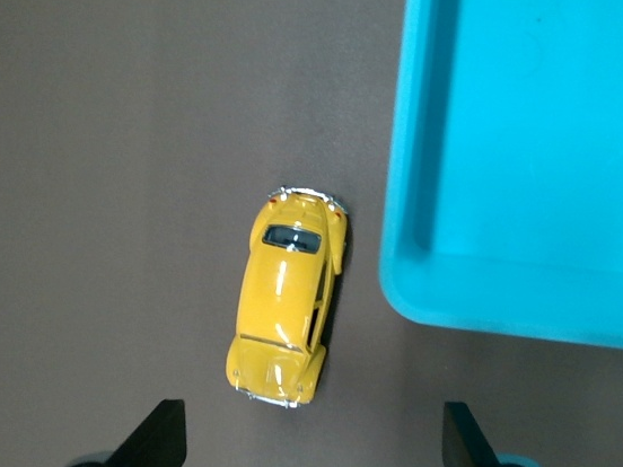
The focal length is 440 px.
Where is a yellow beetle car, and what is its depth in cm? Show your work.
Position in the image: (275, 358)
Endpoints: (267, 402), (308, 189)
Size in the image = sqrt((308 - 267)^2 + (402 - 189)^2) = 217 px
True size: about 10.7 cm
Distance = focal length * true size / size in the image = 440 * 10.7 / 217 = 21.7 cm
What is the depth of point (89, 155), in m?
0.237
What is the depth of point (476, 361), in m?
0.217
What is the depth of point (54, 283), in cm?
24.5
